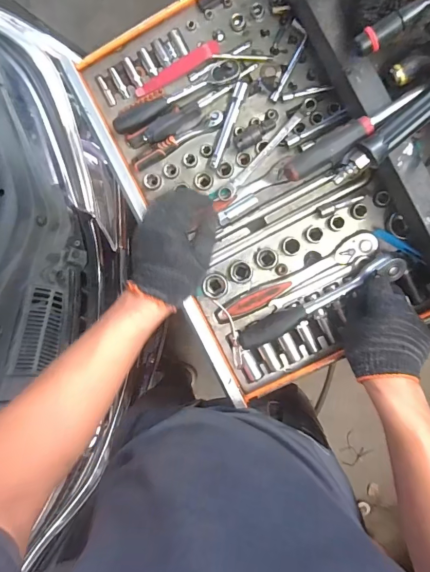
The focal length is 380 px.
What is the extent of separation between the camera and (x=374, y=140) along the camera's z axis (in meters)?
0.430

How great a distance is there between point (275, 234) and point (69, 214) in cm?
47.0

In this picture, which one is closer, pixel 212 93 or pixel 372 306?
pixel 372 306

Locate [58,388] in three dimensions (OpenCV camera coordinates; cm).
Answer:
(-16.1, 10.6, 39.6)

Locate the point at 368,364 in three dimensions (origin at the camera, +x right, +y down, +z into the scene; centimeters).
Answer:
(18.6, 9.5, 46.6)

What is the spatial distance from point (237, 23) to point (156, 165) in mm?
231

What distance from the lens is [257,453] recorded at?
1.367 feet

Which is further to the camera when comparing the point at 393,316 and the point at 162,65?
the point at 162,65

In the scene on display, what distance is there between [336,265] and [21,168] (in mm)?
632

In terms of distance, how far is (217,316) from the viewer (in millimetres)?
585

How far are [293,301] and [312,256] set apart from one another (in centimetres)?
7.4

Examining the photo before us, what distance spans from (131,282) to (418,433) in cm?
37.1

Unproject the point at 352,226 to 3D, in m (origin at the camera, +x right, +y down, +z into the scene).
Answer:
(0.200, -0.086, 0.557)

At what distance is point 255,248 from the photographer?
0.571 metres

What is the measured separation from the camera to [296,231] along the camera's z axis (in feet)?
1.841

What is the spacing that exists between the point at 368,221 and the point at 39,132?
653 millimetres

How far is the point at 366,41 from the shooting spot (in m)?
0.415

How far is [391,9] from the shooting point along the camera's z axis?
0.410m

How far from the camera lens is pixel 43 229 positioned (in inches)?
30.65

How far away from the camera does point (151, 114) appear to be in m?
0.566

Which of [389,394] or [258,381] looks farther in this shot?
[258,381]
